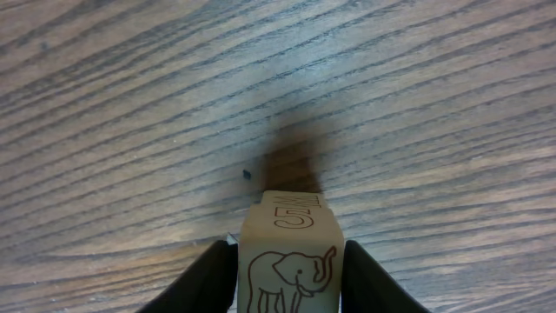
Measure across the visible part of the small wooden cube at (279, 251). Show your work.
True size ≈ 2.9 cm
Opposite edges: (239, 251), (342, 253)
Size in pixels = √((342 - 239)² + (253 - 251)²) = 103 px
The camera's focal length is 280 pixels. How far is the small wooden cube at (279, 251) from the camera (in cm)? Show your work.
Distance from the camera = focal length × true size / size in pixels = 280 × 2.9 / 103 = 7.9 cm
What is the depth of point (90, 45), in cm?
13.4
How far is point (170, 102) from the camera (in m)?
0.137
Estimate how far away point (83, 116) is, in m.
0.139
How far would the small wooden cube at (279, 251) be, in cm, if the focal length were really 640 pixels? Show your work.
Distance from the camera = focal length × true size / size in pixels = 640 × 2.9 / 103 = 18.0 cm
